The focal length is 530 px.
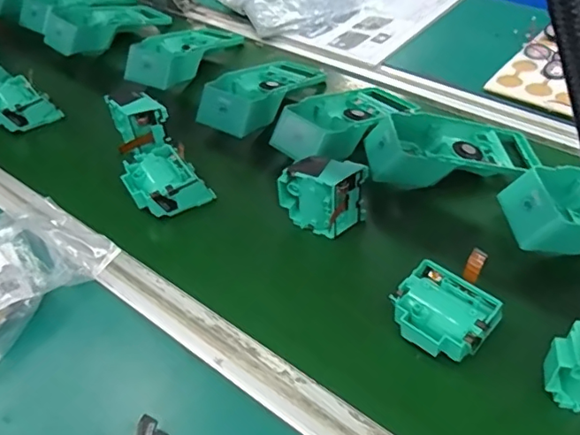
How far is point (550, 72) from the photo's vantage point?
69.3 cm

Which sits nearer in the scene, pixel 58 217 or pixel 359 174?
pixel 359 174

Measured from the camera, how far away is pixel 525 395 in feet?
1.304

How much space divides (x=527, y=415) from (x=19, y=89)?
70.6 centimetres

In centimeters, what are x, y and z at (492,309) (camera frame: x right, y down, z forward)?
(16.0, 7.3, 41.4)

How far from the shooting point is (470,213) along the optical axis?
543mm

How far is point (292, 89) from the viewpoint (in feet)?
2.225

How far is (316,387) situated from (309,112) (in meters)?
0.345

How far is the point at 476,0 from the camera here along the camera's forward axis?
2.809 feet

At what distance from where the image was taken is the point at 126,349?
0.460 metres

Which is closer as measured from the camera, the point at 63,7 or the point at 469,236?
the point at 469,236

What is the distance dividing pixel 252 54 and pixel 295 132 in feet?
0.986

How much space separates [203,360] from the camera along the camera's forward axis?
441 millimetres

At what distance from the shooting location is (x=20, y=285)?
19.18 inches

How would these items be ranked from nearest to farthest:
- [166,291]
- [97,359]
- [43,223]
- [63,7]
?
1. [97,359]
2. [166,291]
3. [43,223]
4. [63,7]

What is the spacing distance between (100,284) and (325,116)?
1.051 ft

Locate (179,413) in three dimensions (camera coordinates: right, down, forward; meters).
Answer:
(-0.085, 0.151, 0.416)

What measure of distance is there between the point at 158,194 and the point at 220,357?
0.629ft

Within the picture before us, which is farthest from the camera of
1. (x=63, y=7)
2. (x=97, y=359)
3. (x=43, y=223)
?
(x=63, y=7)

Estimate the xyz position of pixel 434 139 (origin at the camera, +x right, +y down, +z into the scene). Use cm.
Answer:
(16.7, -9.0, 60.7)

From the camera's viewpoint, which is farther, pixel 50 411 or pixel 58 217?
pixel 58 217

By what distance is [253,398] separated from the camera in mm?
415

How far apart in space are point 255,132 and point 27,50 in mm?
422
